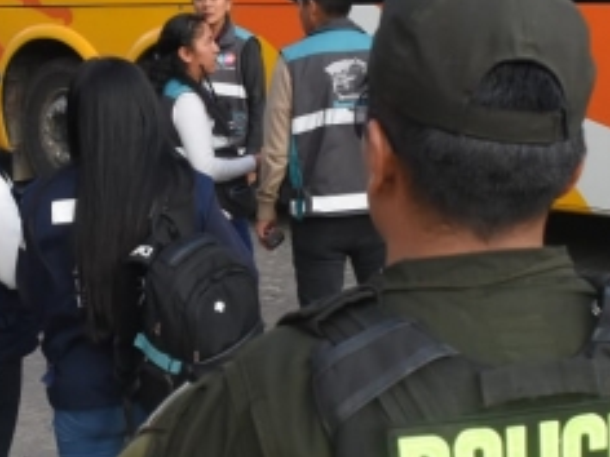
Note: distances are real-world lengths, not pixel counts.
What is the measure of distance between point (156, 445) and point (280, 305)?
211 inches

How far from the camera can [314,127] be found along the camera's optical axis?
481 centimetres

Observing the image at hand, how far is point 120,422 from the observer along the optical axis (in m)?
3.39

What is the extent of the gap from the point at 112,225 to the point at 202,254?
258 millimetres

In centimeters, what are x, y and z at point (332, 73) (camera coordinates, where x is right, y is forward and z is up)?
(9, 481, 54)

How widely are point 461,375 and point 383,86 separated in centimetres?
32

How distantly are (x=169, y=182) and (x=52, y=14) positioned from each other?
6.92 metres

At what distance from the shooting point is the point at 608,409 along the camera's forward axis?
1.43m

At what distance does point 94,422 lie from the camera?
11.0 feet

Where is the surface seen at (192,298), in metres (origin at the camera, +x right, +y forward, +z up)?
(-0.22, 2.70, -0.14)

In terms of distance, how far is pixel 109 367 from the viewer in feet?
10.7

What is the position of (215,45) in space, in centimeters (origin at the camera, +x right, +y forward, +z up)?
(-40, 618, 83)

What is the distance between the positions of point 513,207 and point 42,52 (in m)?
8.83

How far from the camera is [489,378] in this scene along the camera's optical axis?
1383mm

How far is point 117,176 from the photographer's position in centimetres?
293

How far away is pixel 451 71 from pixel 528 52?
80 millimetres

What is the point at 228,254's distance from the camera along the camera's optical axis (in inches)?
111

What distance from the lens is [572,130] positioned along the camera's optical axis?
1.47m
